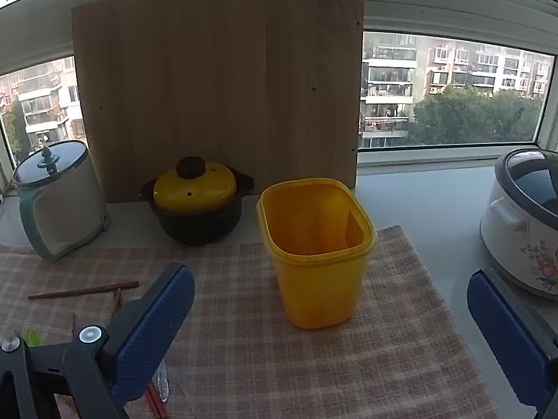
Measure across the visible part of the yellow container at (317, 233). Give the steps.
Physical size ≈ 18.8 cm
Edge pixels: (302, 179), (345, 320)
Apparent size = sqrt((345 - 302)^2 + (320 - 179)^2) = 147 px
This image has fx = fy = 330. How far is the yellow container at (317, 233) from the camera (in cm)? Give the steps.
Depth = focal length * physical size / apparent size = 330 * 18.8 / 147 = 42.2 cm
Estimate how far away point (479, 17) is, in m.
0.598
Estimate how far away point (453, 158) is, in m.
0.794
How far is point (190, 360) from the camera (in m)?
0.325
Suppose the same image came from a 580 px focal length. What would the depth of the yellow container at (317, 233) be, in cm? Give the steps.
Depth = focal length * physical size / apparent size = 580 * 18.8 / 147 = 74.2 cm
